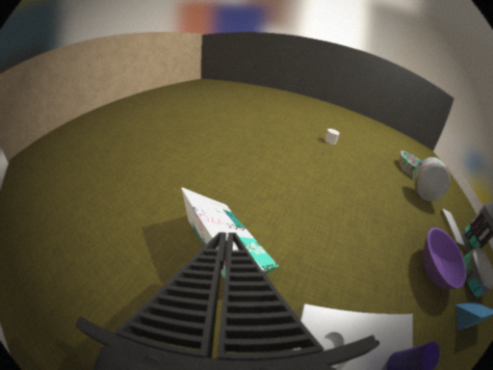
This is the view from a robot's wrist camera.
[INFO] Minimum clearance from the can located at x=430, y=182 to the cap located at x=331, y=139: 18.4 cm
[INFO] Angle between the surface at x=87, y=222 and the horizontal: 0°
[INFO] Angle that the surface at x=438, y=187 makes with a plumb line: 0°
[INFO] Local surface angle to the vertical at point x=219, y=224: 45°
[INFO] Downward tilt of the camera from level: 40°
